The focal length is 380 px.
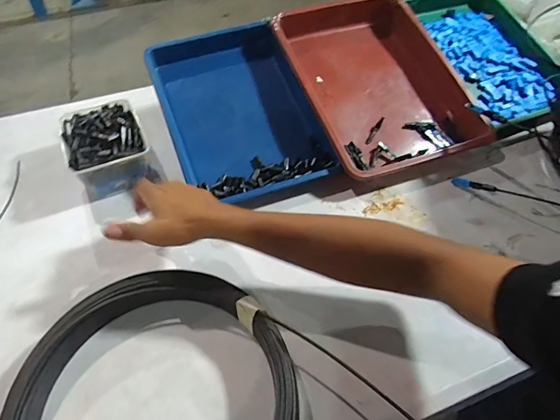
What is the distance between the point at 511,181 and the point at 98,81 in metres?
2.396

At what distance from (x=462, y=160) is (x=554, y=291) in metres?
0.408

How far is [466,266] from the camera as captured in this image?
342 mm

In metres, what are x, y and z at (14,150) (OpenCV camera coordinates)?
(-0.474, -0.106, 0.632)

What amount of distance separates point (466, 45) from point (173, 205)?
668mm

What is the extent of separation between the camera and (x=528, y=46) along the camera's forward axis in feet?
2.515

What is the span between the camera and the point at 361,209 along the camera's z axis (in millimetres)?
563

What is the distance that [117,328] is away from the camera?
42.5 cm

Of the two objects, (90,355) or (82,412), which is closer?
(82,412)

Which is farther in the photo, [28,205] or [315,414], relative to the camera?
[28,205]

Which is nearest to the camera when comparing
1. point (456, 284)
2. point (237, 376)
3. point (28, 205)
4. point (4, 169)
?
point (456, 284)

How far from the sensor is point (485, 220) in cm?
55.2

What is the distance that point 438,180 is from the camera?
605 millimetres

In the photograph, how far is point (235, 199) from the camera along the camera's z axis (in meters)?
0.539

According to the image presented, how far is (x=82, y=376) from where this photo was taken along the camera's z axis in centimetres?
39.1

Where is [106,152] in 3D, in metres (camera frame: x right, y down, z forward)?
(-0.261, -0.086, 0.543)

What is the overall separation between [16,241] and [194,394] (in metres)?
0.334

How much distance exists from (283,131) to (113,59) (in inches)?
91.47

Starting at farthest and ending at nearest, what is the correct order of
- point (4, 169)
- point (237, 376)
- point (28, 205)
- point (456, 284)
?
point (4, 169) → point (28, 205) → point (237, 376) → point (456, 284)

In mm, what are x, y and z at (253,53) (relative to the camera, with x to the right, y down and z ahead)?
(-50, -287, 677)

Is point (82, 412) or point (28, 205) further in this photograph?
point (28, 205)

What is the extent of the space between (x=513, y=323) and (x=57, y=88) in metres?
2.636

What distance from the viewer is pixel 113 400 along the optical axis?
0.378 m
